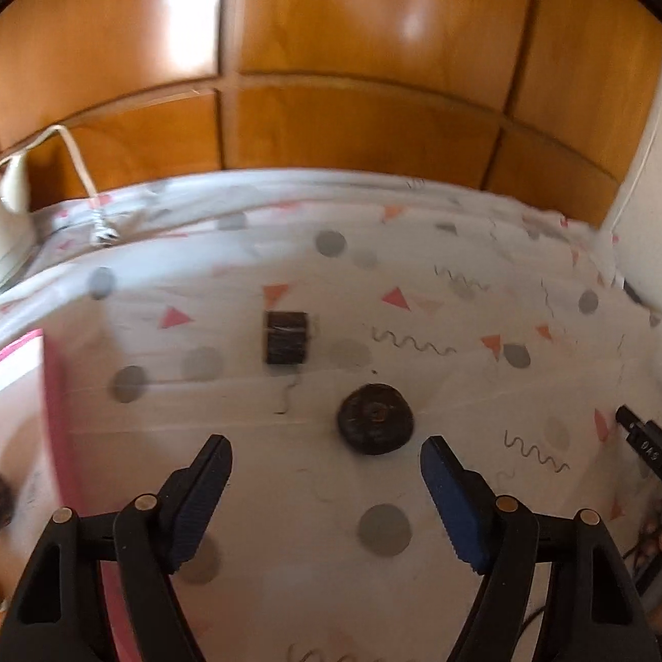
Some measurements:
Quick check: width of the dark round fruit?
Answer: ~43 mm
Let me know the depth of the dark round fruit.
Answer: ~168 mm
